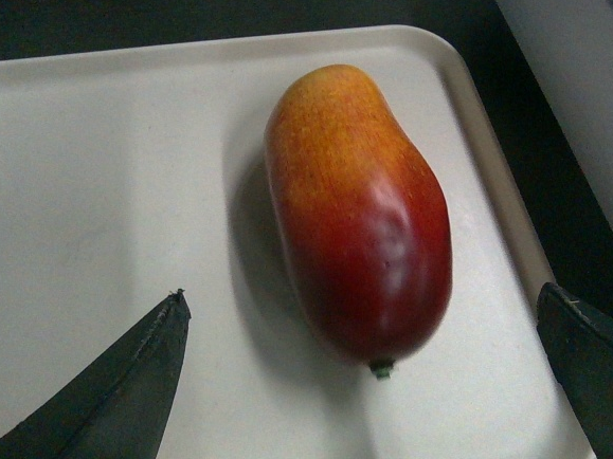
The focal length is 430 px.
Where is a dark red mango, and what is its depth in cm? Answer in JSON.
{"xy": [357, 214], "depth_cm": 12.5}
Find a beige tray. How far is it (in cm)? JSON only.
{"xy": [101, 184], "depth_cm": 18.7}
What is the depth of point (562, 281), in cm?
17.1
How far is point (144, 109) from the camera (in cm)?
20.4
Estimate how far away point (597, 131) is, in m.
0.171
